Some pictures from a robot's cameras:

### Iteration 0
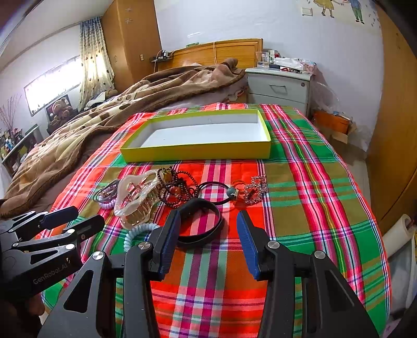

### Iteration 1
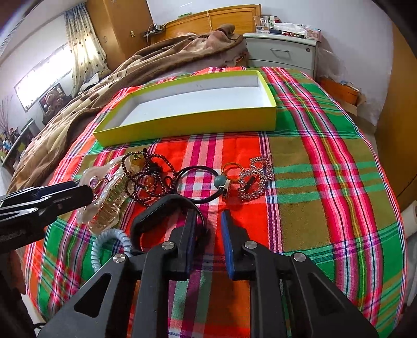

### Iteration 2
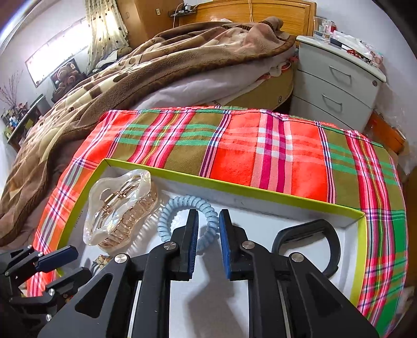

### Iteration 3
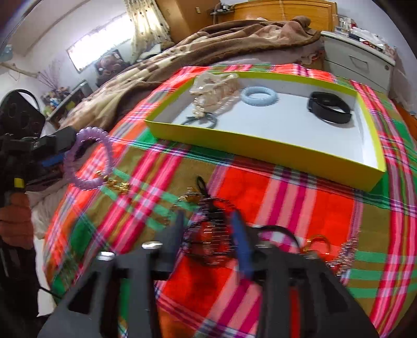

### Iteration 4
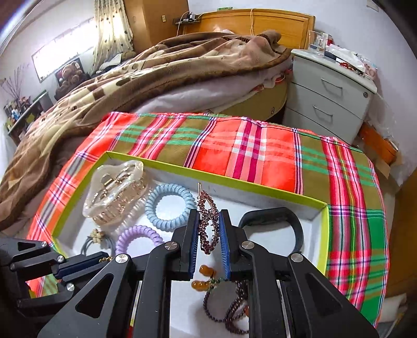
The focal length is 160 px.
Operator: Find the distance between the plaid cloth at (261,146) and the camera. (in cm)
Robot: 20.3 cm
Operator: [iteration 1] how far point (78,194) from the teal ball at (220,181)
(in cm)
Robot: 12.8 cm
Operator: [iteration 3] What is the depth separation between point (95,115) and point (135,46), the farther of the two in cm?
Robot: 96.1 cm
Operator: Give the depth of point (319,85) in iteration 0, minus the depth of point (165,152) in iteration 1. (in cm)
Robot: 59.4 cm
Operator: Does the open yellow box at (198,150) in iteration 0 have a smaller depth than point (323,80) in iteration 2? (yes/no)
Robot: yes
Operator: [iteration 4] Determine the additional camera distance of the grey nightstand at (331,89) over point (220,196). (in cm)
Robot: 27.4 cm
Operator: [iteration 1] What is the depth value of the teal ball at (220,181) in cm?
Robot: 14.0 cm
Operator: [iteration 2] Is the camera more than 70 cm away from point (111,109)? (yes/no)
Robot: no
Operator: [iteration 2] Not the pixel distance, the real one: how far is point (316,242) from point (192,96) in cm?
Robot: 41.3 cm
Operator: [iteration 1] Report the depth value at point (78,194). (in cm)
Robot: 10.5 cm
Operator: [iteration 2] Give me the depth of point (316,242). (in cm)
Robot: 10.9 cm
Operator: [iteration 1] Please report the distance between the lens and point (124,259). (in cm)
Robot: 6.2 cm
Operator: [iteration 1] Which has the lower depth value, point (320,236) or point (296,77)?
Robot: point (320,236)
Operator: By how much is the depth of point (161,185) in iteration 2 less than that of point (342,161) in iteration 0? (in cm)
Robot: 6.5 cm
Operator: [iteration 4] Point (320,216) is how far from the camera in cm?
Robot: 12.2 cm
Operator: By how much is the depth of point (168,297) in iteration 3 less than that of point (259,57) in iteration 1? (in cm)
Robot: 59.1 cm
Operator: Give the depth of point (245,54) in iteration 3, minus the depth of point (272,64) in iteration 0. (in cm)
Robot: -38.6 cm
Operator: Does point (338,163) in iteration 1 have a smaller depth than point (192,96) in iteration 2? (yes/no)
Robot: yes
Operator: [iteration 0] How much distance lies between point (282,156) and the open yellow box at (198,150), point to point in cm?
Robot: 14.3 cm
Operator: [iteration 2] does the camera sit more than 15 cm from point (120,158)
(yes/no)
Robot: yes
